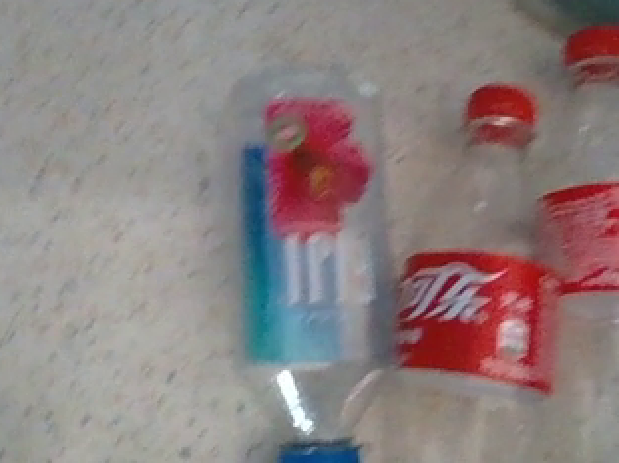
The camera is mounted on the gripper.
is the spot at column 522, row 28 more distant from the lens than the spot at column 325, row 88
Yep
is the spot at column 323, row 22 more distant from the lens than the bottles near column 474, row 312
Yep
What's the camera's distance to the spot at column 92, row 142?
30.5 cm
